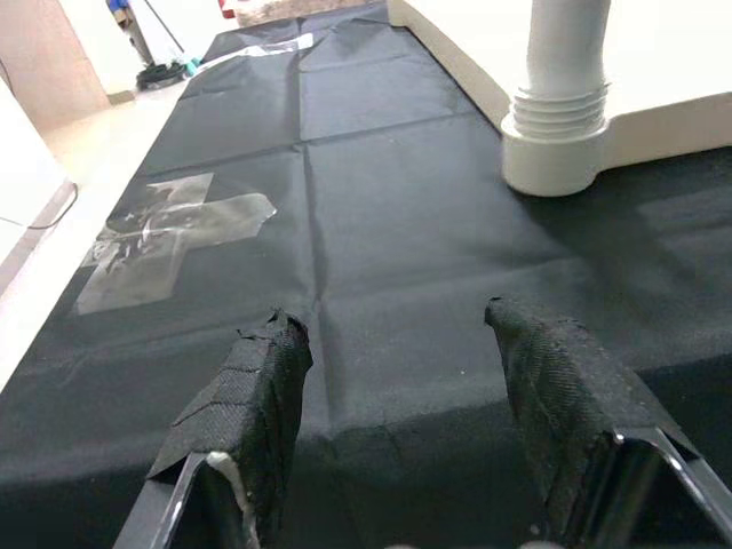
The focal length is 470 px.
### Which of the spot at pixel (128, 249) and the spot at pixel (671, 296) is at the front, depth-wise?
The closer one is the spot at pixel (671, 296).

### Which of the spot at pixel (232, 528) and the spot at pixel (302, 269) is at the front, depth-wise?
The closer one is the spot at pixel (232, 528).

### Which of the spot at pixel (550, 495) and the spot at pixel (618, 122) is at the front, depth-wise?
The closer one is the spot at pixel (550, 495).

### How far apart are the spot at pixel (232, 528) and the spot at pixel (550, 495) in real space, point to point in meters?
approx 0.048 m

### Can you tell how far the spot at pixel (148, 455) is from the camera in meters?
Around 0.173 m.

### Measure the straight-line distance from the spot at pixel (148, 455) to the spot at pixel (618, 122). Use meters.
Around 0.271 m.

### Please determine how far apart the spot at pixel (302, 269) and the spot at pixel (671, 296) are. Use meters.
Best guess: 0.171 m.

